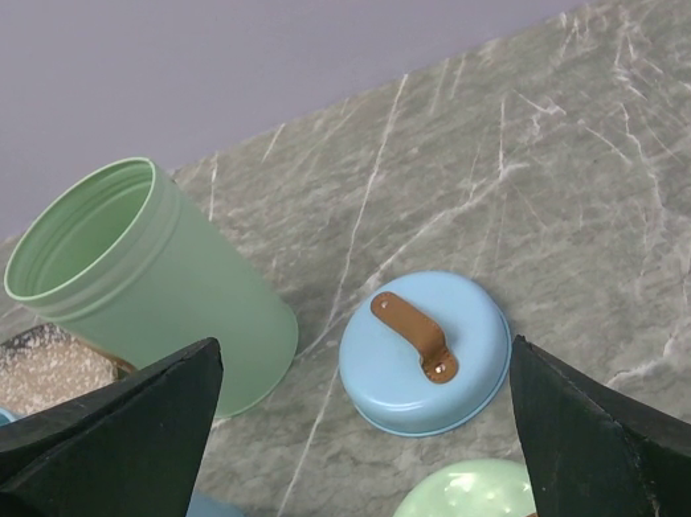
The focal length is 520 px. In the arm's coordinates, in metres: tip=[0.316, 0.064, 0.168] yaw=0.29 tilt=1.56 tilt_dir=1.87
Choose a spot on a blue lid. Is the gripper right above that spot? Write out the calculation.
Blue lid: pixel (389, 389)
Spot straight below the gripper: (493, 495)
Offset right in the image ≈ -0.052 m
Offset up in the image ≈ 0.066 m
Image right, in the arm's axes = (cos(yaw), sin(yaw)) = (cos(0.29), sin(0.29)) = (0.958, 0.286)
Image up, in the arm's axes = (-sin(yaw), cos(yaw)) = (-0.286, 0.958)
Move = offset right × image right + offset up × image up = -0.052 × (0.958, 0.286) + 0.066 × (-0.286, 0.958) = (-0.069, 0.048) m
Goal = tip + move = (0.316, 0.064) + (-0.069, 0.048) = (0.247, 0.112) m
Distance to move = √((-0.069)² + 0.048²) = 0.084 m
Lined up (within 0.02 m)? 0.084 ≥ 0.02, so no
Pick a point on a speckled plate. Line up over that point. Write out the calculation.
Speckled plate: pixel (72, 369)
Spot straight below the gripper: (493, 495)
Offset right in the image ≈ -0.369 m
Offset up in the image ≈ 0.154 m
Image right, in the arm's axes = (cos(yaw), sin(yaw)) = (cos(0.29), sin(0.29)) = (0.958, 0.286)
Image up, in the arm's axes = (-sin(yaw), cos(yaw)) = (-0.286, 0.958)
Move = offset right × image right + offset up × image up = -0.369 × (0.958, 0.286) + 0.154 × (-0.286, 0.958) = (-0.398, 0.042) m
Goal = tip + move = (0.316, 0.064) + (-0.398, 0.042) = (-0.082, 0.106) m
Distance to move = √((-0.398)² + 0.042²) = 0.400 m
Lined up already (within 0.02 m)? 0.400 ≥ 0.02, so no
